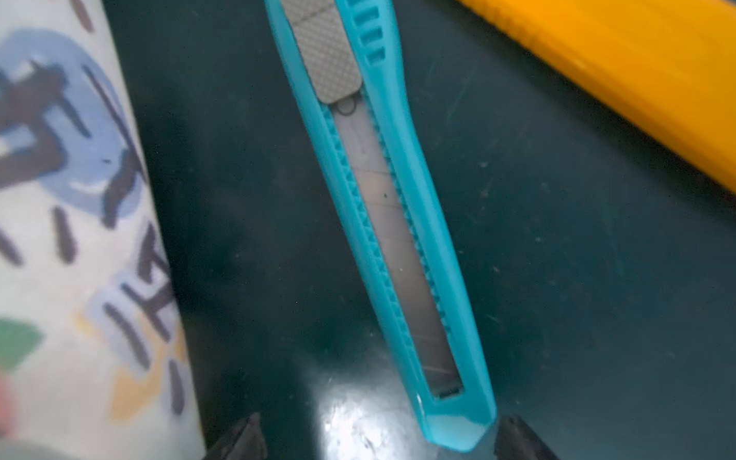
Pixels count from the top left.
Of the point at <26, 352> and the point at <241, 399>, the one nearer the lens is the point at <26, 352>.
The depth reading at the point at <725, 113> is 82 millimeters.
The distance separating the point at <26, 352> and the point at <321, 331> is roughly 71 millimeters.
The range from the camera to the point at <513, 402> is 106 millimeters.
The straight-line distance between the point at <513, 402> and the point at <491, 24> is 105 millimeters.
